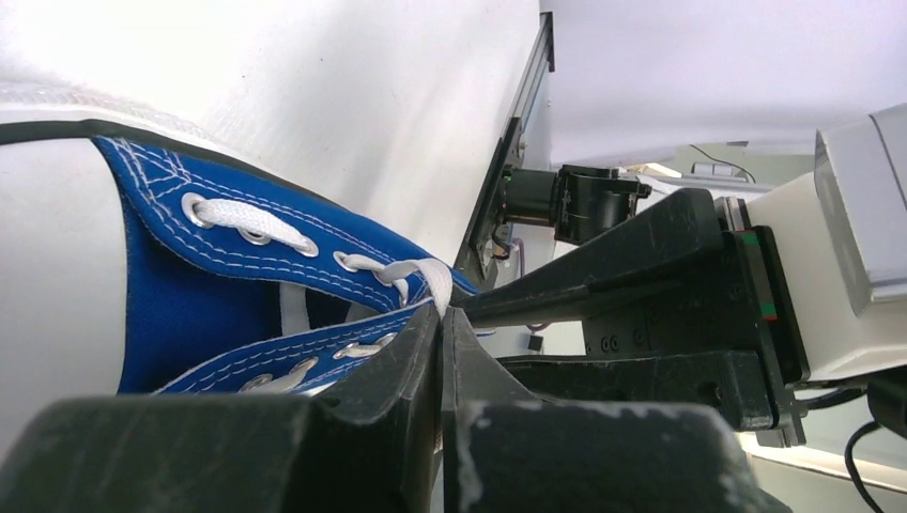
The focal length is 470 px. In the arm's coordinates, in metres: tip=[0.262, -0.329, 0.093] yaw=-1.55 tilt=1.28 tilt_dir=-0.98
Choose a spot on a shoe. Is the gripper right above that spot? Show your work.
Shoe: pixel (197, 280)
Going straight down, the gripper lands at: (373, 301)
Gap right in the image: about -0.040 m
Gap up in the image: about 0.019 m
Image right, in the arm's axes = (cos(yaw), sin(yaw)) = (cos(-1.55), sin(-1.55)) = (0.021, -1.000)
Image up, in the arm's axes = (-sin(yaw), cos(yaw)) = (1.000, 0.021)
Move = gap right * image right + gap up * image up = -0.040 * (0.021, -1.000) + 0.019 * (1.000, 0.021) = (0.018, 0.040) m
Target = tip + move = (0.262, -0.329) + (0.018, 0.040) = (0.280, -0.289) m
Length of the move = sqrt(0.018^2 + 0.040^2) = 0.044 m
Lined up (within 0.02 m)? 0.044 >= 0.02, so no
